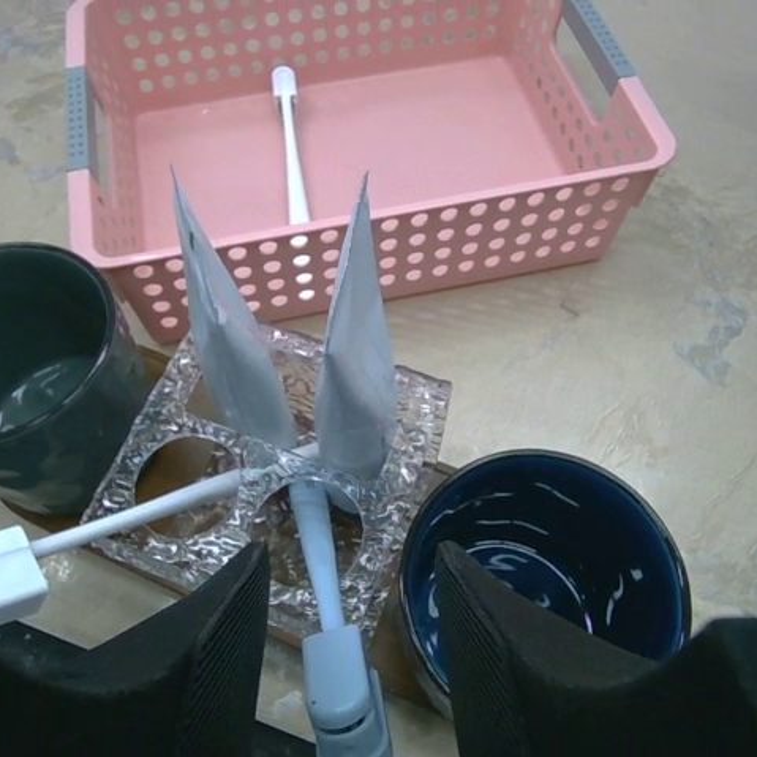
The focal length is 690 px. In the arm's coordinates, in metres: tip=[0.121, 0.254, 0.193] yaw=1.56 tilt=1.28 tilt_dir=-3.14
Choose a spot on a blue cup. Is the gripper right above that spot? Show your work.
Blue cup: pixel (546, 517)
Spot straight below the gripper: (369, 631)
Offset right in the picture ≈ 0.066 m
Offset up in the picture ≈ 0.045 m
Picture right, in the arm's axes = (cos(yaw), sin(yaw)) = (cos(1.56), sin(1.56)) = (0.011, 1.000)
Picture up, in the arm's axes = (-sin(yaw), cos(yaw)) = (-1.000, 0.011)
Move = offset right × picture right + offset up × picture up = 0.066 × (0.011, 1.000) + 0.045 × (-1.000, 0.011) = (-0.044, 0.066) m
Target = tip + move = (0.121, 0.254) + (-0.044, 0.066) = (0.077, 0.320) m
Distance to move = √((-0.044)² + 0.066²) = 0.079 m
Lined up (within 0.02 m)? 0.079 ≥ 0.02, so no
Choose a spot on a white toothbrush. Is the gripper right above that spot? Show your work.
White toothbrush: pixel (285, 78)
Spot straight below the gripper: (369, 631)
Offset right in the picture ≈ -0.052 m
Offset up in the picture ≈ 0.362 m
Picture right, in the arm's axes = (cos(yaw), sin(yaw)) = (cos(1.56), sin(1.56)) = (0.011, 1.000)
Picture up, in the arm's axes = (-sin(yaw), cos(yaw)) = (-1.000, 0.011)
Move = offset right × picture right + offset up × picture up = -0.052 × (0.011, 1.000) + 0.362 × (-1.000, 0.011) = (-0.363, -0.048) m
Target = tip + move = (0.121, 0.254) + (-0.363, -0.048) = (-0.242, 0.206) m
Distance to move = √((-0.363)² + (-0.048)²) = 0.366 m
Lined up (within 0.02 m)? 0.366 ≥ 0.02, so no
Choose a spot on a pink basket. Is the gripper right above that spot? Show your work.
Pink basket: pixel (443, 106)
Spot straight below the gripper: (369, 631)
Offset right in the picture ≈ 0.053 m
Offset up in the picture ≈ 0.362 m
Picture right, in the arm's axes = (cos(yaw), sin(yaw)) = (cos(1.56), sin(1.56)) = (0.011, 1.000)
Picture up, in the arm's axes = (-sin(yaw), cos(yaw)) = (-1.000, 0.011)
Move = offset right × picture right + offset up × picture up = 0.053 × (0.011, 1.000) + 0.362 × (-1.000, 0.011) = (-0.361, 0.057) m
Target = tip + move = (0.121, 0.254) + (-0.361, 0.057) = (-0.240, 0.311) m
Distance to move = √((-0.361)² + 0.057²) = 0.365 m
Lined up (within 0.02 m)? 0.365 ≥ 0.02, so no
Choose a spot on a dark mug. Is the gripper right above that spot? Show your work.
Dark mug: pixel (0, 372)
Spot straight below the gripper: (369, 631)
Offset right in the picture ≈ -0.169 m
Offset up in the picture ≈ 0.126 m
Picture right, in the arm's axes = (cos(yaw), sin(yaw)) = (cos(1.56), sin(1.56)) = (0.011, 1.000)
Picture up, in the arm's axes = (-sin(yaw), cos(yaw)) = (-1.000, 0.011)
Move = offset right × picture right + offset up × picture up = -0.169 × (0.011, 1.000) + 0.126 × (-1.000, 0.011) = (-0.128, -0.168) m
Target = tip + move = (0.121, 0.254) + (-0.128, -0.168) = (-0.007, 0.086) m
Distance to move = √((-0.128)² + (-0.168)²) = 0.211 m
Lined up (within 0.02 m)? 0.211 ≥ 0.02, so no
